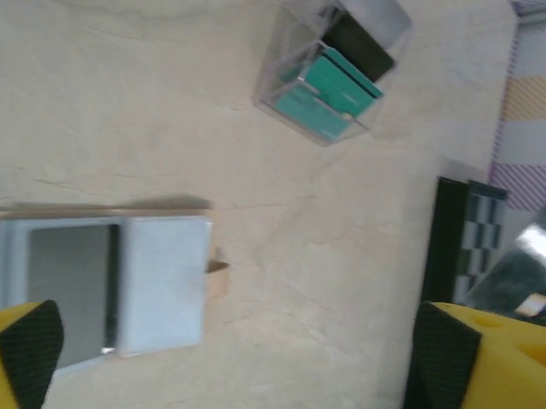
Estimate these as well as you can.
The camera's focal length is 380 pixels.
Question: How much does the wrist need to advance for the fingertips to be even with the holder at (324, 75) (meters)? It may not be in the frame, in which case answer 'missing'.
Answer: about 0.243 metres

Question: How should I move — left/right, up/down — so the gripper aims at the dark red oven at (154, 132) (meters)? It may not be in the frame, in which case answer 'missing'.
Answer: missing

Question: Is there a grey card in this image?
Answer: yes

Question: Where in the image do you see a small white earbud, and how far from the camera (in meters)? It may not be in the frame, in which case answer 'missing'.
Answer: missing

